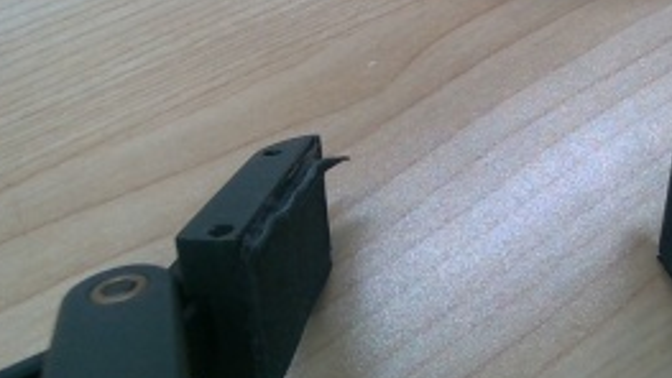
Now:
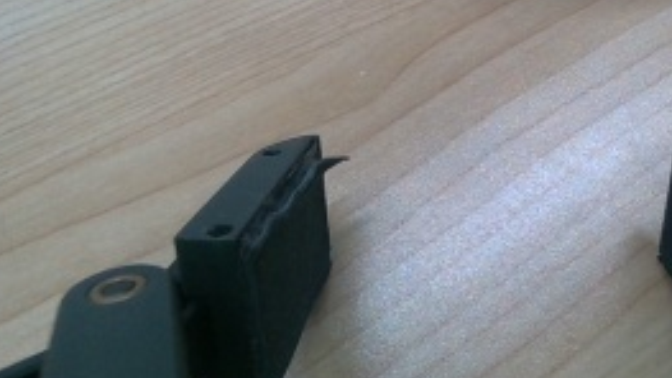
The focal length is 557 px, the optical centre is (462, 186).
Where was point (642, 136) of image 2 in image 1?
[648, 128]
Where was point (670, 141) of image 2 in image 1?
out of view
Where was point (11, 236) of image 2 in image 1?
[25, 219]
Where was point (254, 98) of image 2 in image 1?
[264, 87]
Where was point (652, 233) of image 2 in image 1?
[658, 223]
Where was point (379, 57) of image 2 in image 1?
[388, 48]
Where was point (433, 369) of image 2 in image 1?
[440, 353]
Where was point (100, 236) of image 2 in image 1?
[113, 220]
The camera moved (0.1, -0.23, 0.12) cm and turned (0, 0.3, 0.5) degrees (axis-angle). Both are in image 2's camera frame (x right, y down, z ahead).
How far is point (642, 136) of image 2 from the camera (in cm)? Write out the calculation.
Same point in image 1: (648, 128)
Lens distortion: small
With the camera's turn undone = (648, 128) rotated by (0, -0.3, -0.5) degrees = (644, 126)
Disparity in y = 126 − 136 = -10 px
Pixels from centre = 126 − 186 = -60 px
Depth = (focal length × move down − pixels from centre × move ahead) ÷ disparity = (557 × (-0.23) − (-60) × 0.12) ÷ (-10) = (-128.11 − (-7.2)) ÷ (-10) = -120.91 ÷ (-10) = 12.1 cm
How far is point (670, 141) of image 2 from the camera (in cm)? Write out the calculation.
Same point in image 1: out of view, so can't triangulate
Estimated depth ≈ 11.8 cm
